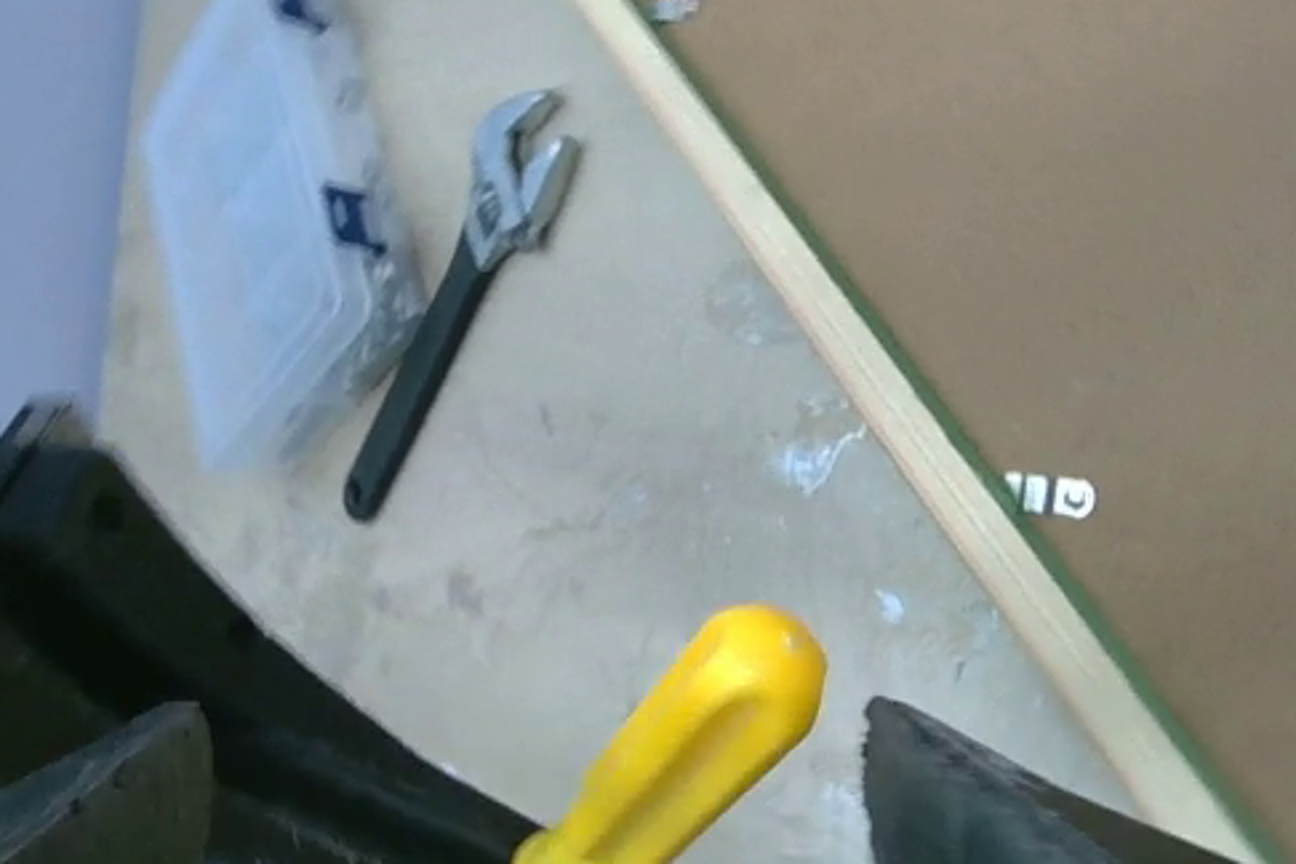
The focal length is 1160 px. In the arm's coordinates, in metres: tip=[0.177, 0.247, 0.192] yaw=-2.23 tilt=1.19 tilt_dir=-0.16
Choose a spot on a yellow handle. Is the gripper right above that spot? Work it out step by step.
Yellow handle: pixel (732, 708)
Going straight down, the gripper lands at: (633, 732)
Gap right in the picture ≈ 0.021 m
Gap up in the picture ≈ 0.004 m
Picture right, in the arm's axes = (cos(yaw), sin(yaw)) = (cos(-2.23), sin(-2.23)) = (-0.612, -0.790)
Picture up, in the arm's axes = (-sin(yaw), cos(yaw)) = (0.790, -0.612)
Move = gap right * picture right + gap up * picture up = 0.021 * (-0.612, -0.790) + 0.004 * (0.790, -0.612) = (-0.010, -0.019) m
Target = tip + move = (0.177, 0.247) + (-0.010, -0.019) = (0.167, 0.228) m
Distance to move = sqrt((-0.010)^2 + (-0.019)^2) = 0.021 m
Lined up (within 0.02 m)? 0.021 >= 0.02, so no
